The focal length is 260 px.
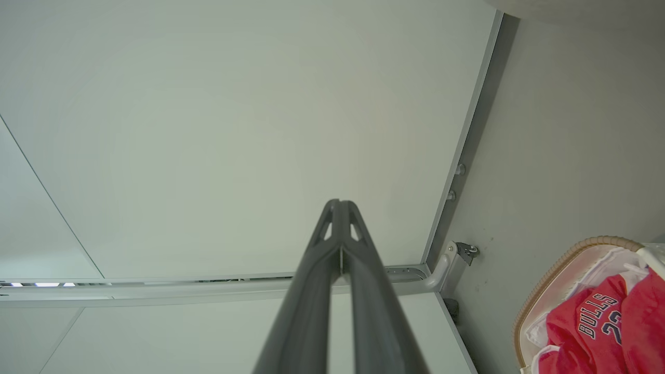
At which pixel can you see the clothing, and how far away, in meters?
(598, 322), 0.303 meters

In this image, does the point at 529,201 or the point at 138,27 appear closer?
the point at 138,27

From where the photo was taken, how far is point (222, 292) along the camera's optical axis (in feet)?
2.695

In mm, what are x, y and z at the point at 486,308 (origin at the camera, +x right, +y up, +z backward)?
(441, -350, -721)

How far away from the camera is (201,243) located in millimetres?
805

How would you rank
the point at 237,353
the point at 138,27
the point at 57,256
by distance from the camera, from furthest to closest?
1. the point at 57,256
2. the point at 237,353
3. the point at 138,27

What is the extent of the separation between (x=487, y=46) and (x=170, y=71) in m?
0.721

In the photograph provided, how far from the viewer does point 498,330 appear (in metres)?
0.669

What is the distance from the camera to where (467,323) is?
0.812 m

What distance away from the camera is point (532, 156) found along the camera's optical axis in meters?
0.559

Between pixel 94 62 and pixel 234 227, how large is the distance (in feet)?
1.700

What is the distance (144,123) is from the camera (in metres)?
0.592

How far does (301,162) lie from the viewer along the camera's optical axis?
70.2 centimetres

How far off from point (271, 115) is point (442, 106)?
17.11 inches

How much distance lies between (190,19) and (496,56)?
0.732m

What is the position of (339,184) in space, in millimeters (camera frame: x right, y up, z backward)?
(20, 8, -751)

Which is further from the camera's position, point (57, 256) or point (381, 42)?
point (57, 256)

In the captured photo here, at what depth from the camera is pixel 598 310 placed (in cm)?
31.1
